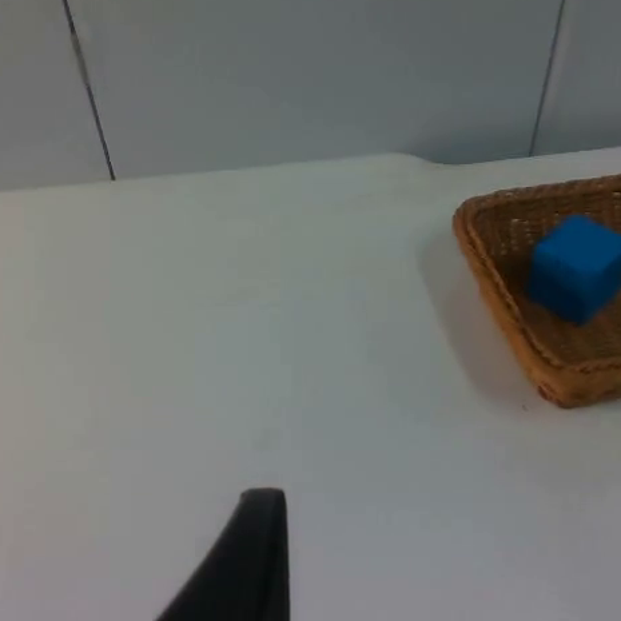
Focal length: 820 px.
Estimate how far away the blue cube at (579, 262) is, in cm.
58.5
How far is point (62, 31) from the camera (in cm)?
63.1
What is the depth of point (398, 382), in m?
0.58
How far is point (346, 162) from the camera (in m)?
0.76
